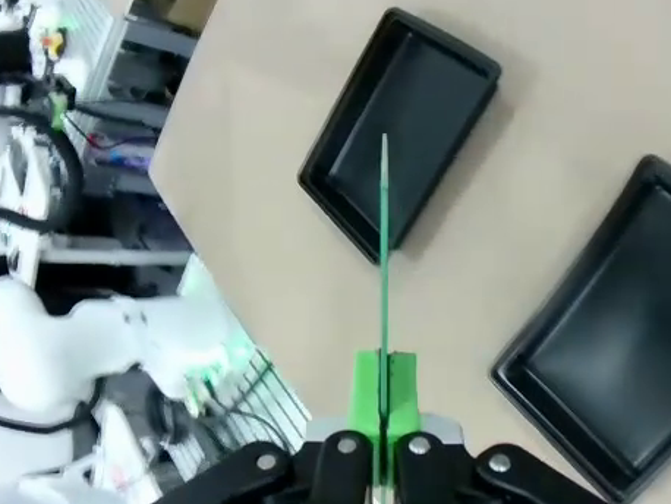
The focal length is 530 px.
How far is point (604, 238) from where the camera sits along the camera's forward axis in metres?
0.301

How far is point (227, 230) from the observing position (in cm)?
63.6

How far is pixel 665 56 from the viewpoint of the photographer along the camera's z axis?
0.961 ft

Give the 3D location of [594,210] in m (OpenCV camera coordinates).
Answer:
(0.180, -0.029, 0.333)

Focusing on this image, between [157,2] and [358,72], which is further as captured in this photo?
[157,2]

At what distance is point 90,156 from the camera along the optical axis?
71.66 inches

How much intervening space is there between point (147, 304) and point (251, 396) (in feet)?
0.730

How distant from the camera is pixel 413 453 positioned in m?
0.104

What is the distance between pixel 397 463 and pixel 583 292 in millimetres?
280

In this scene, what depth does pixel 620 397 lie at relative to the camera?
0.310m

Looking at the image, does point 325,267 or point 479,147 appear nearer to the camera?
point 479,147

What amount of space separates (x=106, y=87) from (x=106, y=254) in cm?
80.9

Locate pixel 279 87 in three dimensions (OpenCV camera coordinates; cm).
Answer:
(-6.7, -18.9, 58.0)

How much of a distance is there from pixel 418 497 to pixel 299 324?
455mm

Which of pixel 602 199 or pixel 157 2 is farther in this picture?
pixel 157 2

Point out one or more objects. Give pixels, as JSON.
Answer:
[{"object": "BCB", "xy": [386, 213]}]

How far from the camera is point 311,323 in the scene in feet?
1.727

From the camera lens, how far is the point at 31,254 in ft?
5.777
